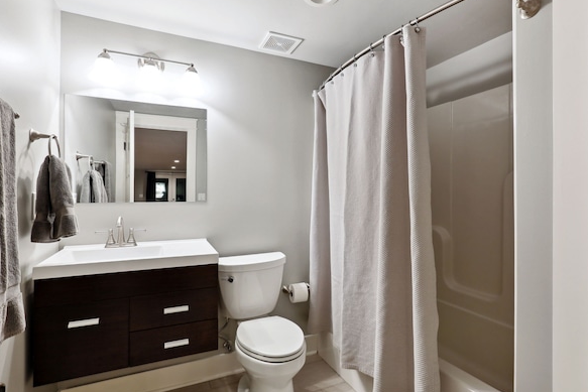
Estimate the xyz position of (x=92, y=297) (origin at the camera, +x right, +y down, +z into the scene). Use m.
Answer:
(-0.99, 0.50, 1.51)

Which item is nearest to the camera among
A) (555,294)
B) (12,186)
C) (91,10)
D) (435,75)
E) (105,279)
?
(555,294)

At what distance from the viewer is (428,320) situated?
4.06 feet

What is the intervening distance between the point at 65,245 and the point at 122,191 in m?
0.44

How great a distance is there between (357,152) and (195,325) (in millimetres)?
1348

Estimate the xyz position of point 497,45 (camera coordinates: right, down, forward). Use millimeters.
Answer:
(1277, -940, 1839)

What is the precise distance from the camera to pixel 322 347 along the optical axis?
2371 millimetres

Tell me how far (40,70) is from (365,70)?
1.67 metres

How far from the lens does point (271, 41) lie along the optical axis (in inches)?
84.4

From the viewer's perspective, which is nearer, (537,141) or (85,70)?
(537,141)

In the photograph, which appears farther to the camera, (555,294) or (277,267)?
(277,267)

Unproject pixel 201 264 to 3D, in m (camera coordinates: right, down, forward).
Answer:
(-0.52, 0.39, 1.71)

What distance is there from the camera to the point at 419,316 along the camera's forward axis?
124cm

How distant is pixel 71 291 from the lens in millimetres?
1476

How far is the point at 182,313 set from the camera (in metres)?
1.68

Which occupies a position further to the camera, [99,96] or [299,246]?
[299,246]

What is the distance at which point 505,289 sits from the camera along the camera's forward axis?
5.67 feet

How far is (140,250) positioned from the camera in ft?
6.20

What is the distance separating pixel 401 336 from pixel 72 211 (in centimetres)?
170

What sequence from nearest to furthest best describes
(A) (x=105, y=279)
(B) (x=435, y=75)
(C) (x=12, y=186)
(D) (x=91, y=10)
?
(C) (x=12, y=186) < (A) (x=105, y=279) < (D) (x=91, y=10) < (B) (x=435, y=75)

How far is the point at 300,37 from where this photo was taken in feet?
6.87

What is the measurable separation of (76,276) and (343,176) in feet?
4.93

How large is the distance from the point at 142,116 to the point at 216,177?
2.03 ft
